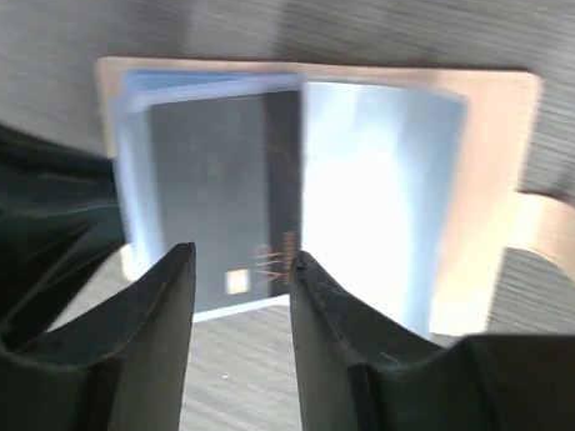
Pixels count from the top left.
Say the depth of the point at (273, 201).
0.184m
How far is the point at (226, 420) located from the point at (340, 219)?
0.144m
Next: the point at (340, 219) or the point at (170, 256), which is closer to the camera?
The point at (170, 256)
Depth estimate for the point at (161, 83), please.
0.180m
